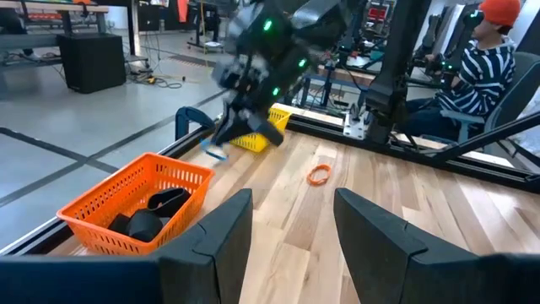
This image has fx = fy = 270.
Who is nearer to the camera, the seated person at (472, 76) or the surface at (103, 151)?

seated person at (472, 76)

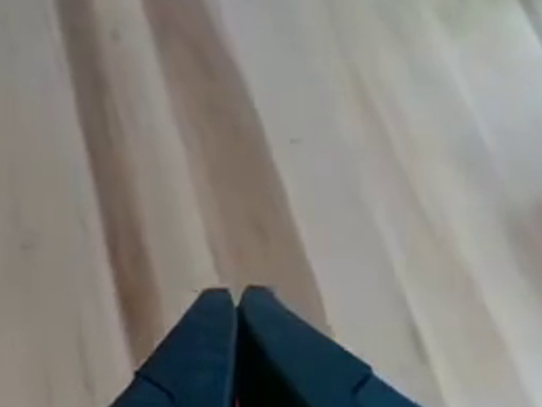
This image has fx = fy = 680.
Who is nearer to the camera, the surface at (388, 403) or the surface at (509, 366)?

surface at (388, 403)

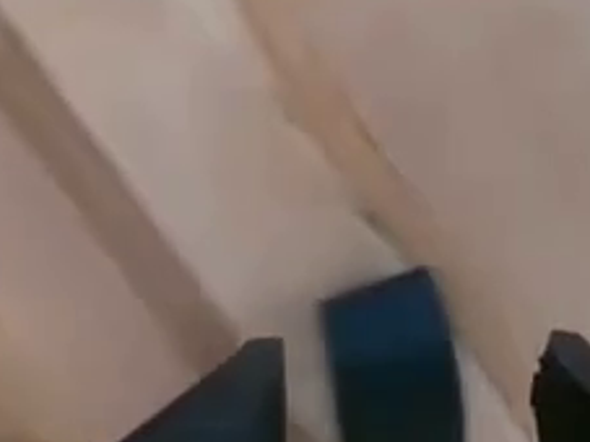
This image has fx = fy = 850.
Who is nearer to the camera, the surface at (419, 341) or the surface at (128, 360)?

surface at (419, 341)

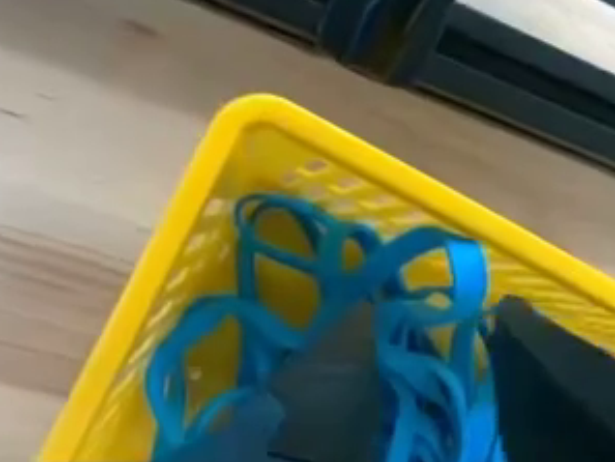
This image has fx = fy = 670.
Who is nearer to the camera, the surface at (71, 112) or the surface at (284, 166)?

surface at (284, 166)

